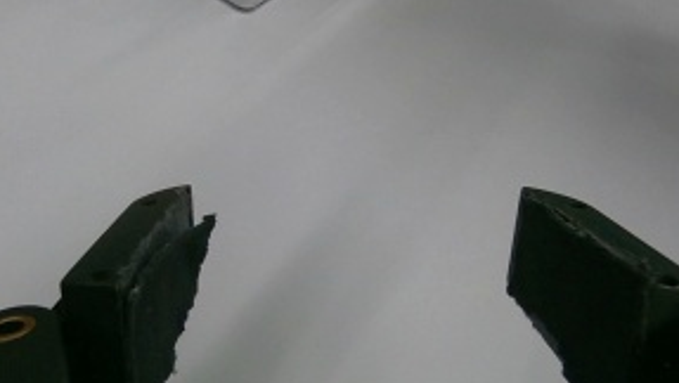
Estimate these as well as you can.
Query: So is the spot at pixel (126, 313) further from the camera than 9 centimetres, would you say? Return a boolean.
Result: False
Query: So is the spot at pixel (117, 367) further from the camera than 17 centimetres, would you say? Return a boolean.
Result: False
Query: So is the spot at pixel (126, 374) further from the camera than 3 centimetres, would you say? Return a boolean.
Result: True
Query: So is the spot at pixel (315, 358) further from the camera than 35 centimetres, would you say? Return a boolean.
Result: False
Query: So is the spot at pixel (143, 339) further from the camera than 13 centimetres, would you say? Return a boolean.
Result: False
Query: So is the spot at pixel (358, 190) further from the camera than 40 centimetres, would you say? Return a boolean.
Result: False
